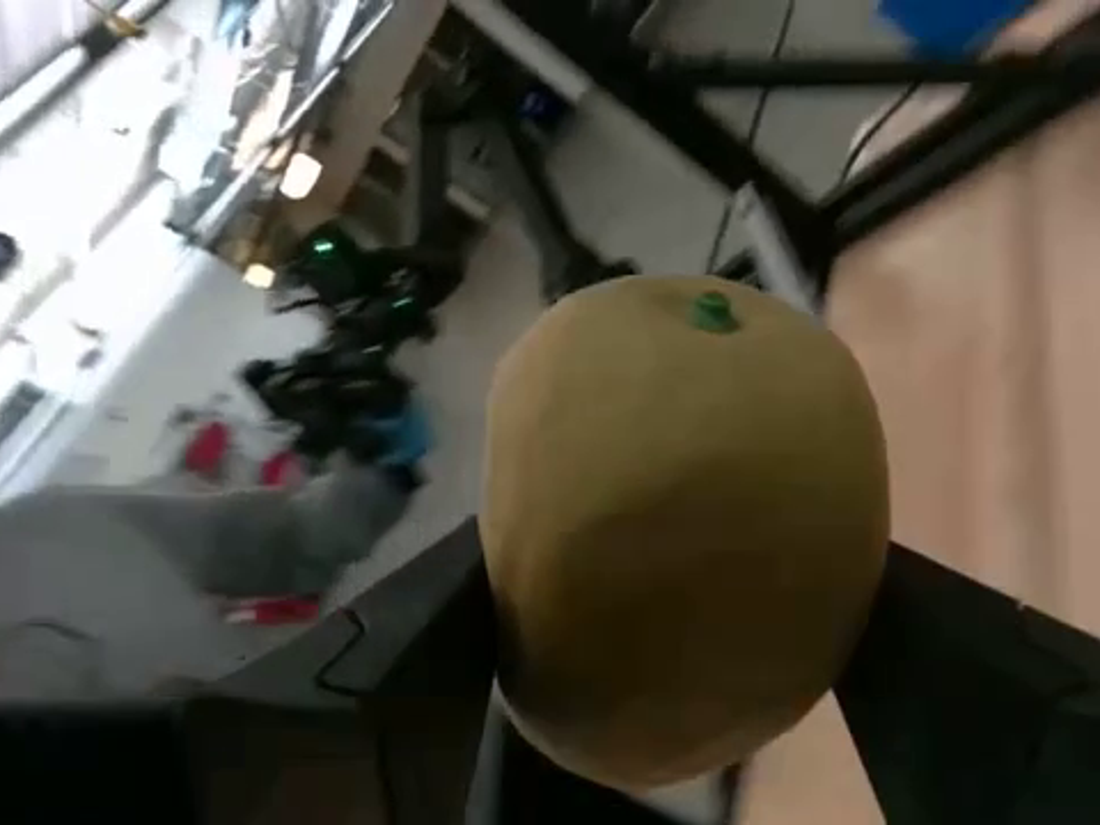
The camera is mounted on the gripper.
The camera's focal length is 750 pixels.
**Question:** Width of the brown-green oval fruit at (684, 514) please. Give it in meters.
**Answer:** 0.045 metres.

